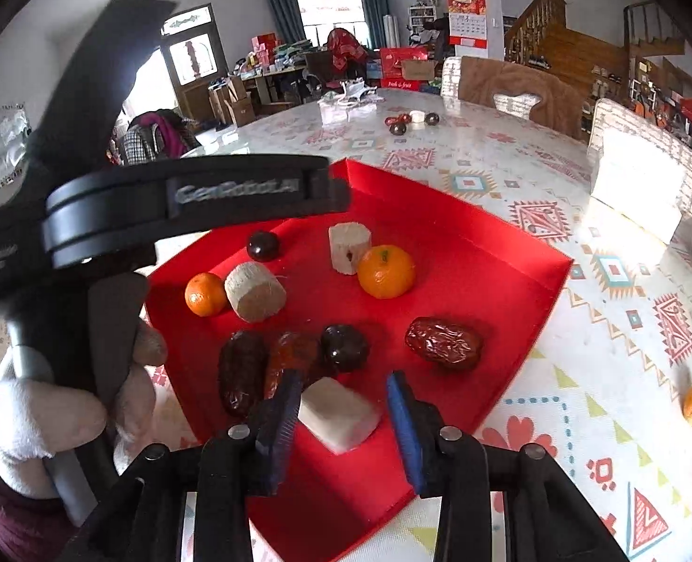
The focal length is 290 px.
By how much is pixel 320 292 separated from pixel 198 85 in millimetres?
5116

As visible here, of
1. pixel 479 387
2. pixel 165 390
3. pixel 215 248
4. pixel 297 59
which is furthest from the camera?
pixel 297 59

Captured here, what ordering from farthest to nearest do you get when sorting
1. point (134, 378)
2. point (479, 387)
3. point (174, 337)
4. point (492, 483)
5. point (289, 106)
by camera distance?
point (289, 106), point (174, 337), point (479, 387), point (134, 378), point (492, 483)

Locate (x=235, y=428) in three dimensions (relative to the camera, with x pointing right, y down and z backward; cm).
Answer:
(-3.3, 4.3, -7.3)

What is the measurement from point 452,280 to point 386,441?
0.389 ft

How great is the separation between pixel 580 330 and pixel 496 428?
0.330 ft

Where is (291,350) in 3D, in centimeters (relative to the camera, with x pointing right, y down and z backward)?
(-2.7, 3.5, -14.0)

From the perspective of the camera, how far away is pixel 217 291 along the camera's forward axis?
0.190 meters

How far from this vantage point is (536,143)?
0.384 metres

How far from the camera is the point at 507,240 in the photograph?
189 millimetres

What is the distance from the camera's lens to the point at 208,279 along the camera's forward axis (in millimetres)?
191

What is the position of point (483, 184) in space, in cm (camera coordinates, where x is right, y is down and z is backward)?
(15.5, -11.1, -28.8)

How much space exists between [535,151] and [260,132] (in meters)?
0.536

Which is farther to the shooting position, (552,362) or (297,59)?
(297,59)

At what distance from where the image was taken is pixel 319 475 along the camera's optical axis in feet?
0.389

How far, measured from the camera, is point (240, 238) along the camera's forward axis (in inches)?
9.65

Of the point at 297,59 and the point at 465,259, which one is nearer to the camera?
the point at 465,259

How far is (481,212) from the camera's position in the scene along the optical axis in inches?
7.69

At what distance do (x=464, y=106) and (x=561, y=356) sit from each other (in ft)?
2.099

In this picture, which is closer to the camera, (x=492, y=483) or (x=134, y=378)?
(x=492, y=483)

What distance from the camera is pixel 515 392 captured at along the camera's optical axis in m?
0.136

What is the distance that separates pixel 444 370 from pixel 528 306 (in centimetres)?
8.0

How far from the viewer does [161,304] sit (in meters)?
0.203
